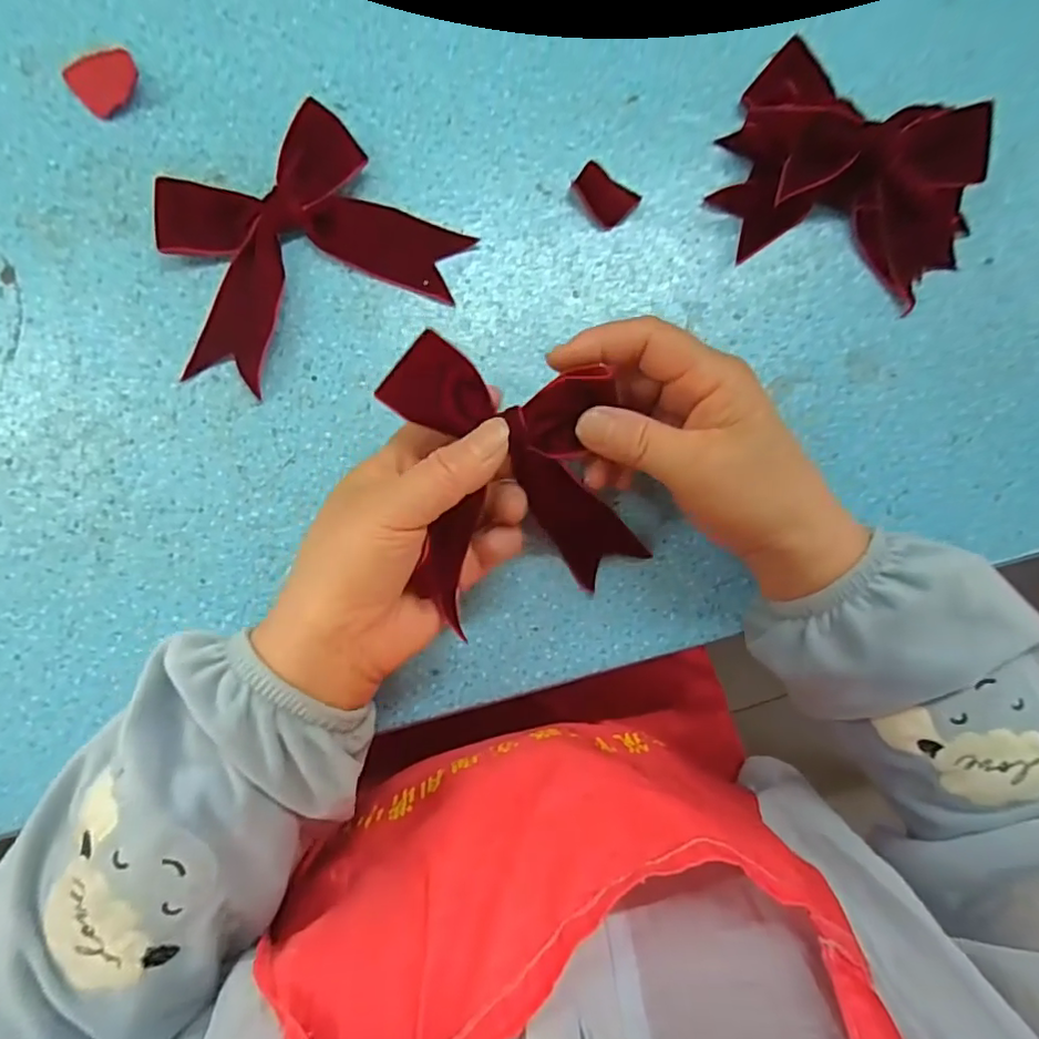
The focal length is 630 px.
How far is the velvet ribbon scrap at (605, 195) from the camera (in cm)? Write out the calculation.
Edge pixels: (575, 177), (627, 218)
True size ≈ 3.6 cm
Size in pixels = √((627 - 575)² + (218 - 177)²) = 66 px
Distance = focal length × true size / size in pixels = 630 × 3.6 / 66 = 34.4 cm
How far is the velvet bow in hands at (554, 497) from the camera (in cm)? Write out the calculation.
Edge pixels: (404, 353), (464, 640)
True size ≈ 13.6 cm
Size in pixels = √((464 - 404)² + (640 - 353)²) = 293 px
Distance = focal length × true size / size in pixels = 630 × 13.6 / 293 = 29.2 cm
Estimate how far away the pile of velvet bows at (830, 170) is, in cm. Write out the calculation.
Edge pixels: (716, 141), (968, 227)
True size ≈ 14.3 cm
Size in pixels = √((968 - 716)² + (227 - 141)²) = 266 px
Distance = focal length × true size / size in pixels = 630 × 14.3 / 266 = 33.9 cm
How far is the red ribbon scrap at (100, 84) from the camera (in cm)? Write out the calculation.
Edge pixels: (78, 99), (132, 57)
True size ≈ 3.6 cm
Size in pixels = √((132 - 78)² + (99 - 57)²) = 68 px
Distance = focal length × true size / size in pixels = 630 × 3.6 / 68 = 33.4 cm
